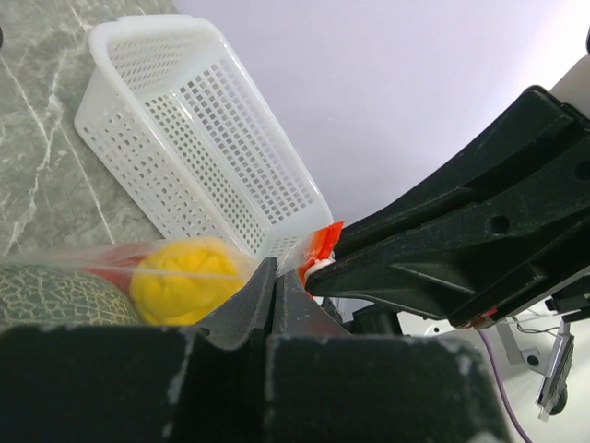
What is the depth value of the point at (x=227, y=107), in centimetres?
52.1 cm
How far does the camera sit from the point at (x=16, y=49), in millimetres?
335 mm
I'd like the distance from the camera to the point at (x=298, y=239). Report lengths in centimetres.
56.6 cm
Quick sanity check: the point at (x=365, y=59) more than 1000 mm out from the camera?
no
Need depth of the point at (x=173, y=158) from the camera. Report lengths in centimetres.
30.2 cm
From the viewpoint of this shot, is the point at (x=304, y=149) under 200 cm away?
yes
